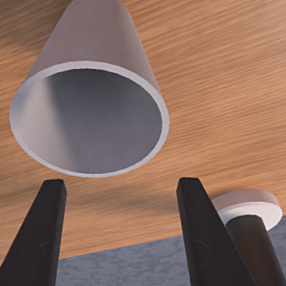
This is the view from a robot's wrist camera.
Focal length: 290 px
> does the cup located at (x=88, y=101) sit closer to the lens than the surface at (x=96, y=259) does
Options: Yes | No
Yes
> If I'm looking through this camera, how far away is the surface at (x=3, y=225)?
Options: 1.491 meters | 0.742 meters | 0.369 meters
0.369 meters
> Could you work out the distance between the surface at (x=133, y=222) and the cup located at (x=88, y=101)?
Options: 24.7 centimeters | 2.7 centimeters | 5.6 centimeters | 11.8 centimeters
24.7 centimeters
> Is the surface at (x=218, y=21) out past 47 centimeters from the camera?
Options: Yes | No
No
